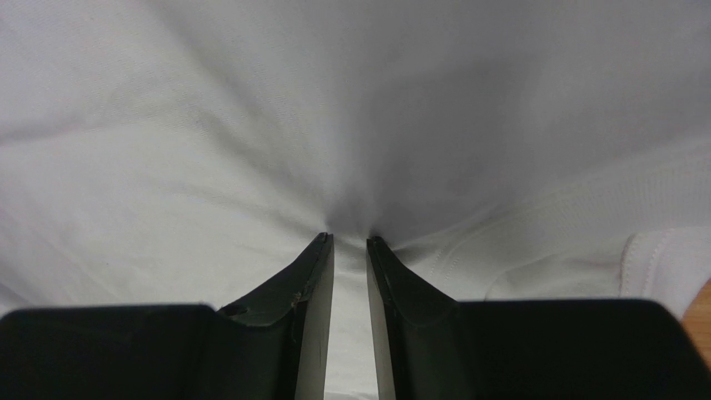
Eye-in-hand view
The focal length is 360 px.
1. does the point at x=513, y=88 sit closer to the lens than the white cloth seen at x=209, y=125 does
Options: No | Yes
Yes
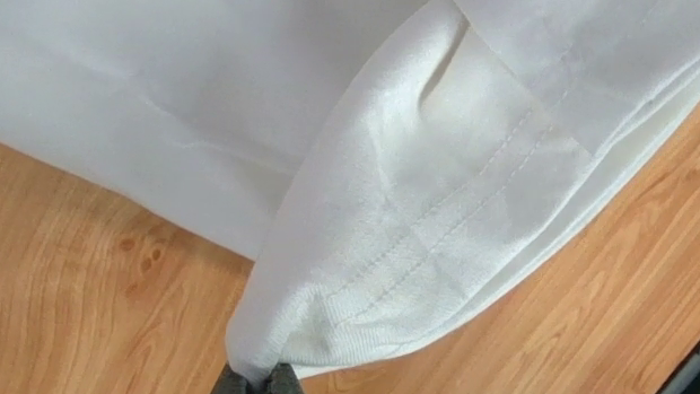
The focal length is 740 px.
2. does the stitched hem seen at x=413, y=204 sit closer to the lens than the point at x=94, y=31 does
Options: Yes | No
Yes
